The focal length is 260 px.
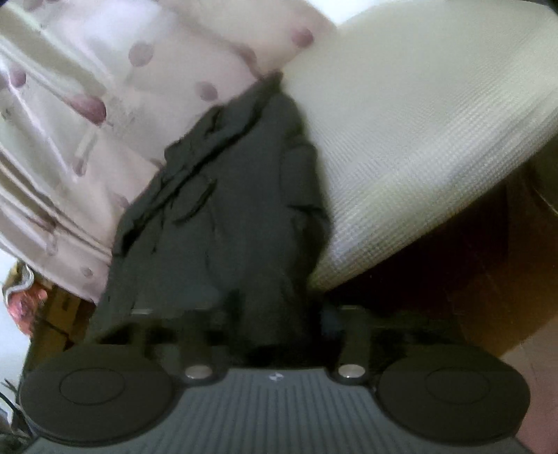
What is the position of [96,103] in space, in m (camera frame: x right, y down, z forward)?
(-0.518, -0.381, 0.512)

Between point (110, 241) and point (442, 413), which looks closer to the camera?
point (442, 413)

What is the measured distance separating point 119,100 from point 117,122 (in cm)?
6.6

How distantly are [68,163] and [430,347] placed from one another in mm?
1064

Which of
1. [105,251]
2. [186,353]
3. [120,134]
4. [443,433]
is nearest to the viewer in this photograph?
[443,433]

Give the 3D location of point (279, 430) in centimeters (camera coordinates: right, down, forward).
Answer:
(-0.1, 3.7, 4.0)

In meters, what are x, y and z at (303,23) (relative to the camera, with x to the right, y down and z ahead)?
(0.055, -0.538, 0.478)

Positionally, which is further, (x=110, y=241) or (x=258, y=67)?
(x=110, y=241)

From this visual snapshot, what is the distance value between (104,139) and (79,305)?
78.3 cm

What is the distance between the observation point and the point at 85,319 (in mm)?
934

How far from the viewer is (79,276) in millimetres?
957

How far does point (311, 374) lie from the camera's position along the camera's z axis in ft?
0.19

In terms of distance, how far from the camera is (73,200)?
0.72 m

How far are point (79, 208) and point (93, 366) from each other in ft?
3.28

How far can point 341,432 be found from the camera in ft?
0.13

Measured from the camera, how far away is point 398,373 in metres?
0.05

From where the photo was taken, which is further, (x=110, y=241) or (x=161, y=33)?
(x=110, y=241)

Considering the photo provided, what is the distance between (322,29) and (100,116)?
2.121 ft

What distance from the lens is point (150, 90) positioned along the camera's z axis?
1.887 feet

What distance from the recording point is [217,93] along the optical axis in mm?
624

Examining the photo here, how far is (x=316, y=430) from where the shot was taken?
4.0 cm

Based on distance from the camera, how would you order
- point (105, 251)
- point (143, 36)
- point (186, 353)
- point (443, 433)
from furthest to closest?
point (105, 251) → point (143, 36) → point (186, 353) → point (443, 433)
